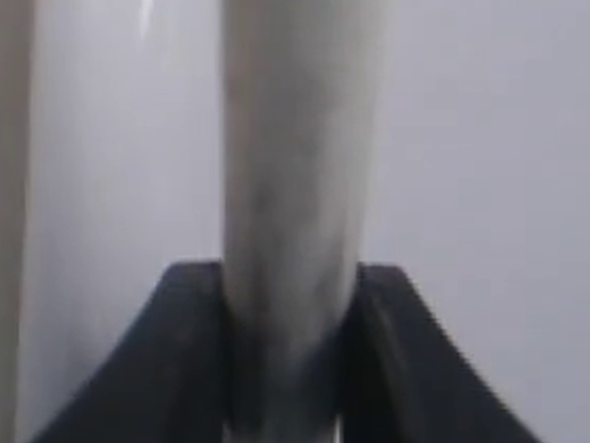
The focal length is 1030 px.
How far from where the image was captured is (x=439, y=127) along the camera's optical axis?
0.481 feet

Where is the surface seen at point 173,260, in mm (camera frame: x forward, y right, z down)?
(153, -18, 6)

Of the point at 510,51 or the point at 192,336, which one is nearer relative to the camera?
the point at 192,336

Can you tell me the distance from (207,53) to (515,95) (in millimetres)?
44

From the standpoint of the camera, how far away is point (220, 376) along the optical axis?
107 millimetres

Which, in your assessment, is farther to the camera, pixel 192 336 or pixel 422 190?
pixel 422 190

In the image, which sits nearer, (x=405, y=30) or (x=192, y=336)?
(x=192, y=336)

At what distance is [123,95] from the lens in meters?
0.141

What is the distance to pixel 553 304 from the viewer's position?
0.522ft

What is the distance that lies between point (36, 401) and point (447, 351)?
0.279 ft

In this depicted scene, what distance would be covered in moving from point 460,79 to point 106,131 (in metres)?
0.050

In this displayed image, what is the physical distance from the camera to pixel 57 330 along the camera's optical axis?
0.157 meters

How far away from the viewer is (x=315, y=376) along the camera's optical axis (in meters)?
0.111

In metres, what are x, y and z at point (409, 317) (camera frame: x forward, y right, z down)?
(0.104, 0.011, 0.009)

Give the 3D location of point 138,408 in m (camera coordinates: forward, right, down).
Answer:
(0.087, -0.013, 0.015)

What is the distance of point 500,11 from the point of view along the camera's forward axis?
14.0cm

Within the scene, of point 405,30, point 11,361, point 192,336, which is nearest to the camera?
point 192,336

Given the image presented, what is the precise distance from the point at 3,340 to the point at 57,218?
0.024m

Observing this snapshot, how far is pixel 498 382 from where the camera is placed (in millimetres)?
165

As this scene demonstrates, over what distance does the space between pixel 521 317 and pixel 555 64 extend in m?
0.039

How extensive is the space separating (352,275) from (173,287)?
0.019m

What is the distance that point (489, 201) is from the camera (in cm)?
15.2

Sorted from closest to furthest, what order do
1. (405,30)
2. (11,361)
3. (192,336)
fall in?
(192,336) → (405,30) → (11,361)
